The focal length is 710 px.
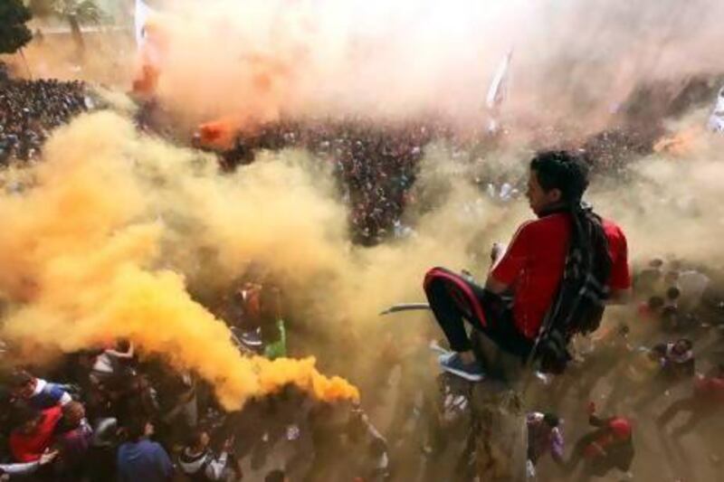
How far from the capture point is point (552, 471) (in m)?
6.36

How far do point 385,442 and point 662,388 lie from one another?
3122 mm

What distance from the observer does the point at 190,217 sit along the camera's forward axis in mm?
7859

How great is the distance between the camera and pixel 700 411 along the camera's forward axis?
23.6ft

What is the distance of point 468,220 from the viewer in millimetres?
9664

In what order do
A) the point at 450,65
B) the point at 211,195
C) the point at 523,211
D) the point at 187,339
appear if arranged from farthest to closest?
the point at 450,65 → the point at 523,211 → the point at 211,195 → the point at 187,339

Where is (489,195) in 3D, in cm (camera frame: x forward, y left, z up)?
(1066, -190, 67)

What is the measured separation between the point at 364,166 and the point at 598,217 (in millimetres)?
8020

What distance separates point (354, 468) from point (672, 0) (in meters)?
9.84

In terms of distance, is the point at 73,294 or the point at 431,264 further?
the point at 431,264

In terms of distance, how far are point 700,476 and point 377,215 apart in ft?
15.8

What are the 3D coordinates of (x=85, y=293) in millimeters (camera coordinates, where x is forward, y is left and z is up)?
(6738, 2607, -495)

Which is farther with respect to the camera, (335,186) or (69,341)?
(335,186)

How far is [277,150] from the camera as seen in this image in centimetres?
1126

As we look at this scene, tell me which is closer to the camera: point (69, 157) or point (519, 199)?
point (69, 157)

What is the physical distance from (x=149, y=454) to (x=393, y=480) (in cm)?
215

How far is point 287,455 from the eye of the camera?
6328 millimetres

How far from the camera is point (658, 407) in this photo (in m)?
7.27

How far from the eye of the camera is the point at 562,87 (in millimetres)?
15445

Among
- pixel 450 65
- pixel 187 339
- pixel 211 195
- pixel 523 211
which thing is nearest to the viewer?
pixel 187 339

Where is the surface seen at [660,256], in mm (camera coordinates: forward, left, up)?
(8945, -3733, -193)

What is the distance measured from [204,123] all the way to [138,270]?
6.70 meters

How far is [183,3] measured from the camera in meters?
15.9
